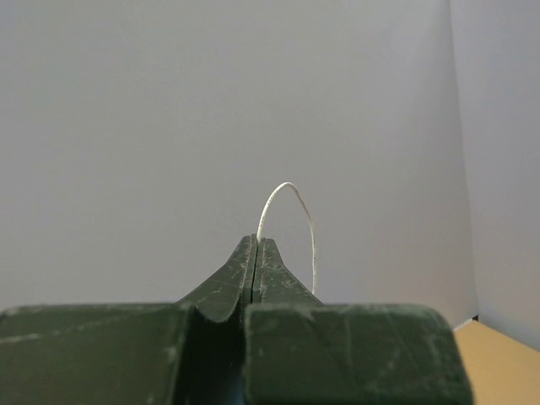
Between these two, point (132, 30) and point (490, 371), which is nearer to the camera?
point (132, 30)

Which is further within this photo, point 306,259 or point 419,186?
point 419,186

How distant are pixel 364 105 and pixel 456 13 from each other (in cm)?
33.0

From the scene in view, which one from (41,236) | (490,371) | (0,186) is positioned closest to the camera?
(0,186)

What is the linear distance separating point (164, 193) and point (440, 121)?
2.167ft

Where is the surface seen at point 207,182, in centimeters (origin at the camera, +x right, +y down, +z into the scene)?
(-12.0, -4.5, 61.0)

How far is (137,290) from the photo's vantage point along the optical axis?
23.75 inches

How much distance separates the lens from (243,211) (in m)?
0.647

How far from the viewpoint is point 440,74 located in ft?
2.511

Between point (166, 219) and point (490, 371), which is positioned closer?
point (166, 219)

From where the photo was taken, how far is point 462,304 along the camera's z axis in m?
0.948

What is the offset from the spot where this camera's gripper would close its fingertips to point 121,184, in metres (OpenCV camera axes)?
(-0.250, -0.055, 0.407)

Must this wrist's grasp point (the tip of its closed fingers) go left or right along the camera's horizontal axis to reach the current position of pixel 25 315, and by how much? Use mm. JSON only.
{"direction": "left", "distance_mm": 20}

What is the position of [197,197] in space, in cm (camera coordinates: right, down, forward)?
(-13.7, -1.9, 60.9)

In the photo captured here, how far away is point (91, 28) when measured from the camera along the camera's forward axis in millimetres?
498

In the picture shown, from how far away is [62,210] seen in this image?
533 mm

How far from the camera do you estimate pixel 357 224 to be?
760 millimetres

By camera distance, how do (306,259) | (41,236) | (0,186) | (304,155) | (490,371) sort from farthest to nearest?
(490,371) → (306,259) → (304,155) → (41,236) → (0,186)

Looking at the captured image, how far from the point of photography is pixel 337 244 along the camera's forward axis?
0.751 metres

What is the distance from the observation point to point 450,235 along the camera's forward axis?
2.892 feet

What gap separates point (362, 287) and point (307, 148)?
1.216ft

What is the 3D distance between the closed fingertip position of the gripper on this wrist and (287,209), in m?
0.536

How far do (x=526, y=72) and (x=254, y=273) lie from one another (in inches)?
32.32

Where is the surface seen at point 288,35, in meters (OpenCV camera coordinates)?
(0.029, -0.321, 0.611)

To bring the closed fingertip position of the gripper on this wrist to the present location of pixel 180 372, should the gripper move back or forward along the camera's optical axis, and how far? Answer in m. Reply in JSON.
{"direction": "back", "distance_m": 0.113}

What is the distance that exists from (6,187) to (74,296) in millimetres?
206

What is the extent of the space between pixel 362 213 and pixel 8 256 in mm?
674
